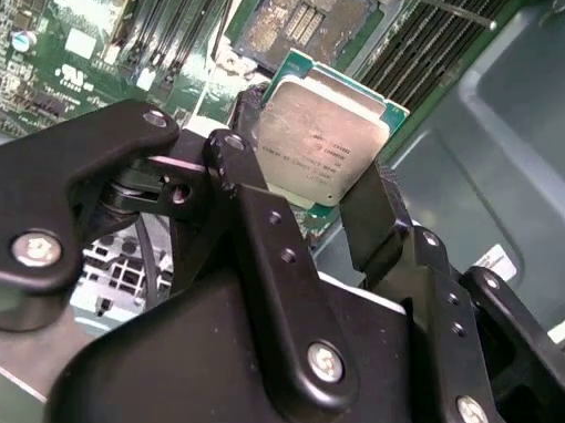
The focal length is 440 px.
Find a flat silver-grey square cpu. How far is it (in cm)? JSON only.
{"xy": [322, 143], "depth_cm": 14.9}
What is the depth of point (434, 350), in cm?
7.9
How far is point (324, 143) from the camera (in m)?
0.149
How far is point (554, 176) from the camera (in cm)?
16.9
